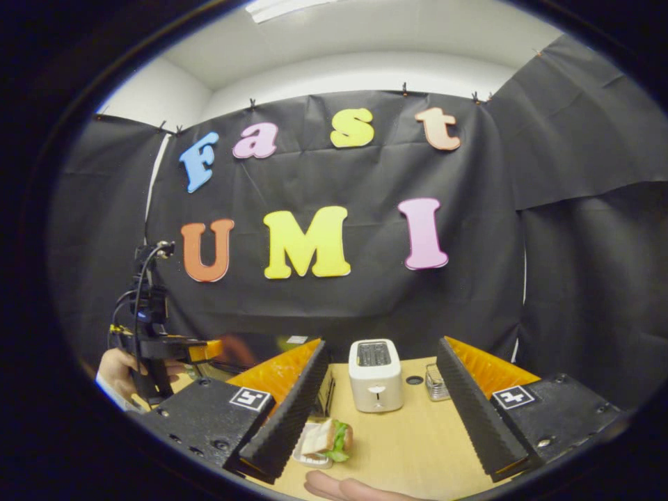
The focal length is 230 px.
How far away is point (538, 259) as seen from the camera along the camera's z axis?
1.863 ft

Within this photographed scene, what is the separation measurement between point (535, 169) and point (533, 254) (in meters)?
0.384

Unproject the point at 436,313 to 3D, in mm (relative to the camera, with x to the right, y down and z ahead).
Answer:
(382, 273, 751)

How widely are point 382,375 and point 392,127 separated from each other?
103.8 centimetres

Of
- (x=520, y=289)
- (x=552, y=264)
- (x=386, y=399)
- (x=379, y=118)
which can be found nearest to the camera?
(x=386, y=399)

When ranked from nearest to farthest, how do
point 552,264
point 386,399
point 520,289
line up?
point 386,399 → point 552,264 → point 520,289

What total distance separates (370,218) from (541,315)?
801 millimetres

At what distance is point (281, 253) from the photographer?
0.878m

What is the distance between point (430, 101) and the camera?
81.2 centimetres

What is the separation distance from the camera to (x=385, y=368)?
43.4cm

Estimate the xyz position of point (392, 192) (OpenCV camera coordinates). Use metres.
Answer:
(0.220, -0.256, 0.815)

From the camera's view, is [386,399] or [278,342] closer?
[386,399]

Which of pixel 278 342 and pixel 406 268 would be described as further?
pixel 406 268

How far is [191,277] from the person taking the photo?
91.5 cm

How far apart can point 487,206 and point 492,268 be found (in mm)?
288

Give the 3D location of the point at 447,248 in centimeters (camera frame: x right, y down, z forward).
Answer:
(42.1, -1.2, 76.1)

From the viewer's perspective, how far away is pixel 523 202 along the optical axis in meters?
0.625

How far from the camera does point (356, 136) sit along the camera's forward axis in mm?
859

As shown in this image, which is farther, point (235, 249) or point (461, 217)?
point (235, 249)

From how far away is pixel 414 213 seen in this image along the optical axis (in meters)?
0.787

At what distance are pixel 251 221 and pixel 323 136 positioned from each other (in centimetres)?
52.4

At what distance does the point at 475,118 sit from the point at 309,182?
876mm

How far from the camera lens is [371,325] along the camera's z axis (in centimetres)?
79.5
